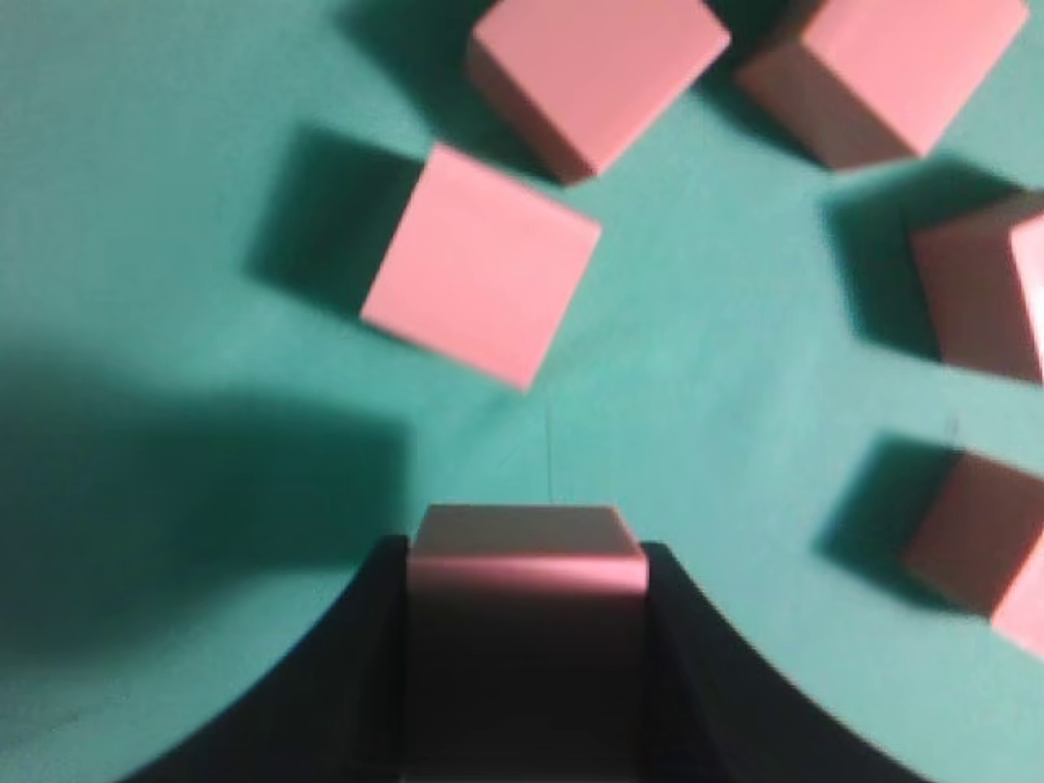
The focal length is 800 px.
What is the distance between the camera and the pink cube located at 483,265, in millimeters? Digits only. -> 128
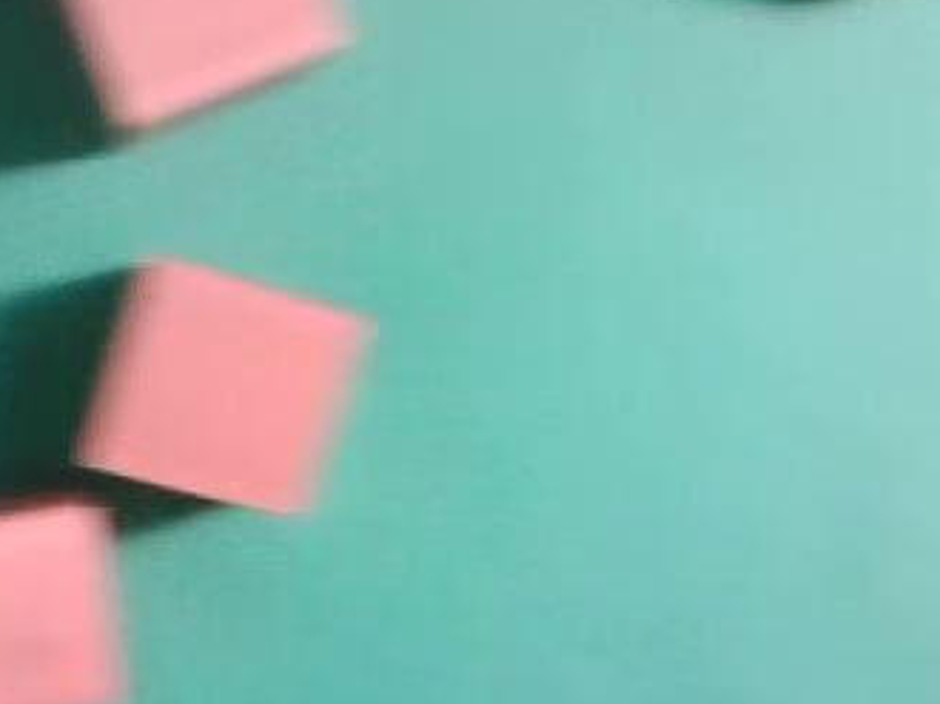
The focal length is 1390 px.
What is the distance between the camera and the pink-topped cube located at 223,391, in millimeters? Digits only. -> 187
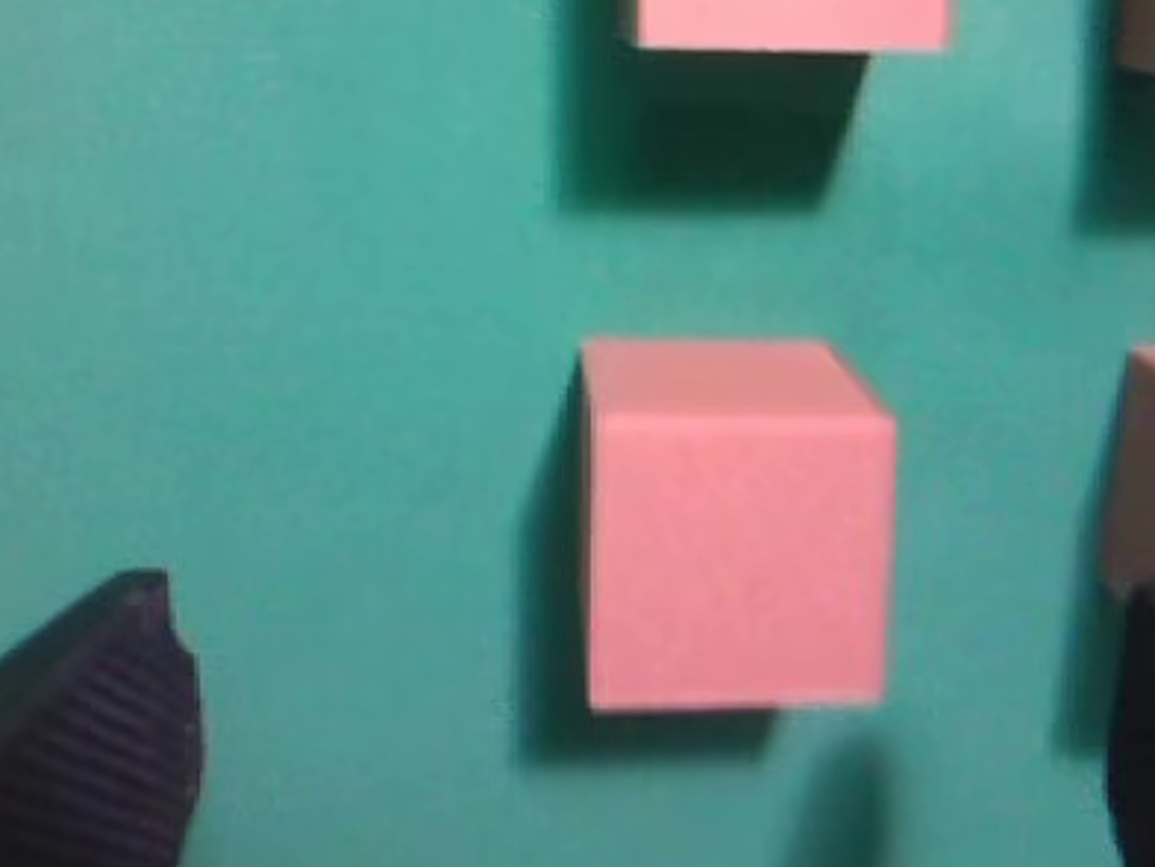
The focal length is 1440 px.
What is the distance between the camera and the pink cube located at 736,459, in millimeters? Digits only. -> 142
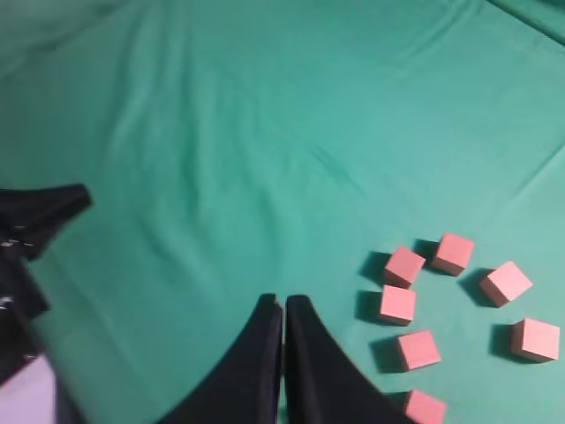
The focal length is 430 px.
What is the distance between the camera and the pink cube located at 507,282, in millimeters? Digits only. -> 430
